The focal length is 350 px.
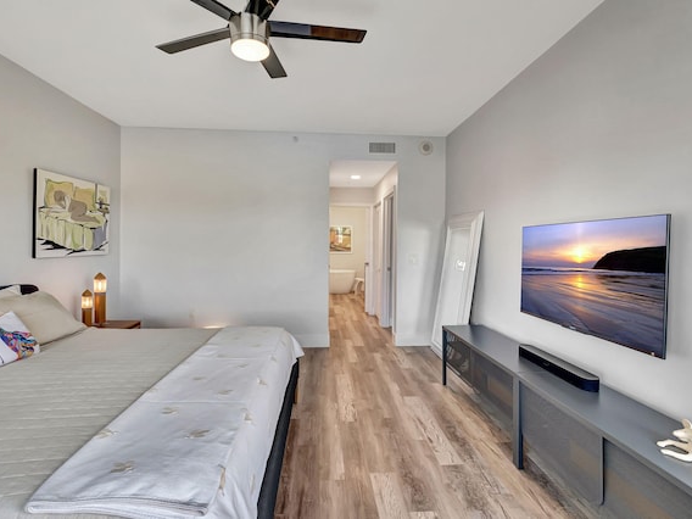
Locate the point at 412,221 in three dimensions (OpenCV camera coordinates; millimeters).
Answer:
(852, -494, 4566)

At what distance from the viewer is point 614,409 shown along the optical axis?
1.72 m

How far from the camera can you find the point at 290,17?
2.24 m

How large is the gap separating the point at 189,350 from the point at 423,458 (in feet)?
5.33

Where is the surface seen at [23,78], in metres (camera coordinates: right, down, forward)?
(-2.59, -1.46, 2.84)

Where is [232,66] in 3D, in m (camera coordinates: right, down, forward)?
(-0.90, -1.52, 2.79)

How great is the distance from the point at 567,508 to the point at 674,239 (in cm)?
142

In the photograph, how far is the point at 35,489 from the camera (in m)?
0.98

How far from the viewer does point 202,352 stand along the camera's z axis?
2126 millimetres

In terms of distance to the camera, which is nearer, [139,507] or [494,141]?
[139,507]

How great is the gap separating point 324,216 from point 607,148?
2982 mm

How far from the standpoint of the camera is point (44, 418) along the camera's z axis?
1380 mm

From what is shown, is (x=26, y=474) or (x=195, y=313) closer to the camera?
(x=26, y=474)

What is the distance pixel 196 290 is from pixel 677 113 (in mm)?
4449

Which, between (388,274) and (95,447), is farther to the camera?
(388,274)

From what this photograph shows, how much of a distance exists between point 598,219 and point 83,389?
2.82m

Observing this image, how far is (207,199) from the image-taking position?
171 inches

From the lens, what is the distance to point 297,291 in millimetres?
4451

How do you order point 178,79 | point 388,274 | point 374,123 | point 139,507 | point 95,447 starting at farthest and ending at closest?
point 388,274
point 374,123
point 178,79
point 95,447
point 139,507

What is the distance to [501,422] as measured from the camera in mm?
2471

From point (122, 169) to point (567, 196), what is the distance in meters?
4.60

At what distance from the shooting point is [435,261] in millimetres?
4587

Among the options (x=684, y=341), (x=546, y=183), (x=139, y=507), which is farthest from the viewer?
(x=546, y=183)
